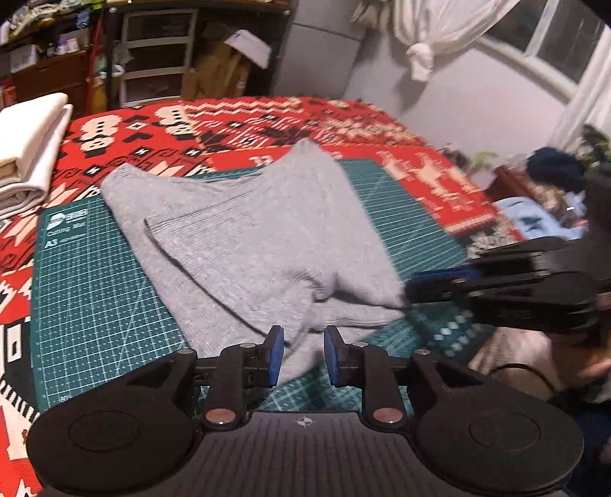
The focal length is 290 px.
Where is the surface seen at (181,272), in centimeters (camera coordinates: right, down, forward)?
(-8.7, 0.4, 18.7)

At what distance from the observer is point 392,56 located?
130.0 centimetres

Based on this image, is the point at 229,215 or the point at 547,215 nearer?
the point at 229,215

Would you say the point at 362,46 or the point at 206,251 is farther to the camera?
the point at 362,46

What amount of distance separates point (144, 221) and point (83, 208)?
3.75 inches

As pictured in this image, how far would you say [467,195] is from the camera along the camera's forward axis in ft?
1.49

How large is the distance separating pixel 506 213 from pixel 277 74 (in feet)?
4.77

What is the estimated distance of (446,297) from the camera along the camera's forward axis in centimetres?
18.6

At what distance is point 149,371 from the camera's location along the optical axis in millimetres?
75

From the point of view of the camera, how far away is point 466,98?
106.0 cm

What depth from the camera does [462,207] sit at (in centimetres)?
41.5

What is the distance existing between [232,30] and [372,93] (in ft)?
3.12

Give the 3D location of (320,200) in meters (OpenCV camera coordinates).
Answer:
(0.015, -0.064, 0.269)

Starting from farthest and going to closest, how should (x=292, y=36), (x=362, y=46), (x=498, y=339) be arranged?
1. (x=362, y=46)
2. (x=292, y=36)
3. (x=498, y=339)

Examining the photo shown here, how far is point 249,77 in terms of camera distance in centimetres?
147.5

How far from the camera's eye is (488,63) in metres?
0.87

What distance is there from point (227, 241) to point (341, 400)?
0.14 m

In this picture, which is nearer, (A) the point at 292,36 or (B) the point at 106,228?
(B) the point at 106,228

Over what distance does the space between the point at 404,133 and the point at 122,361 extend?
2.122ft

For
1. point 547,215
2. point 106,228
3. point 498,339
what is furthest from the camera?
point 547,215

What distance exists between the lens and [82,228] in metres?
0.20

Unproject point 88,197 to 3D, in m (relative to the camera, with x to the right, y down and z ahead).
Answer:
(-0.224, -0.071, 0.223)

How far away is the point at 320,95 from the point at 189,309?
185.6cm
